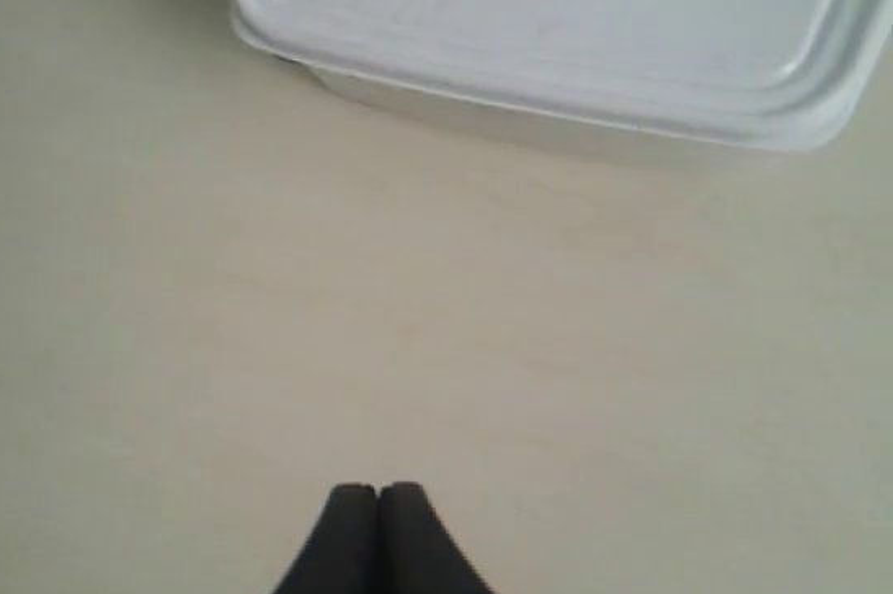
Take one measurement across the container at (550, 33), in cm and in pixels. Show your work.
Real span ≈ 16.6 cm
Edge pixels: (289, 62), (879, 62)
Span in pixels = 879 − 289 = 590 px
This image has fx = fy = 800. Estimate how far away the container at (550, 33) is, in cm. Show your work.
Distance = focal length × real span ÷ span in pixels = 800 × 16.6 ÷ 590 = 22.5 cm
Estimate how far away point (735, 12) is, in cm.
21.8
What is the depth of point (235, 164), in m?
0.335
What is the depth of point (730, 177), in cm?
27.5
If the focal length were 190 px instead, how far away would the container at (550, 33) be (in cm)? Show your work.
Distance = focal length × real span ÷ span in pixels = 190 × 16.6 ÷ 590 = 5.3 cm
